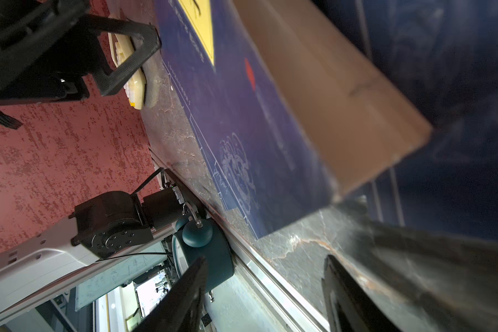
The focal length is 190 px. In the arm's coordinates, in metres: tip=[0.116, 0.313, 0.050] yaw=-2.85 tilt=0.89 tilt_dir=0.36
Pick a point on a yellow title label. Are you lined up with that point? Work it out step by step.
Yellow title label: at (200, 22)
Where the gripper would land if lowered vertically: (312, 228)
Gap right in the picture ≈ -0.051 m
Gap up in the picture ≈ 0.100 m
Picture right, in the arm's axes = (cos(yaw), sin(yaw)) = (cos(-2.85), sin(-2.85)) = (-0.958, -0.287)
Picture up, in the arm's axes = (-sin(yaw), cos(yaw)) = (0.287, -0.958)
Move = gap right × picture right + gap up × picture up = -0.051 × (-0.958, -0.287) + 0.100 × (0.287, -0.958) = (0.078, -0.081) m
Goal = tip + move = (0.116, 0.313) + (0.078, -0.081) = (0.194, 0.232) m
Length of the move = √(0.078² + (-0.081)²) = 0.112 m
Lined up (within 0.02 m)? 0.112 ≥ 0.02, so no
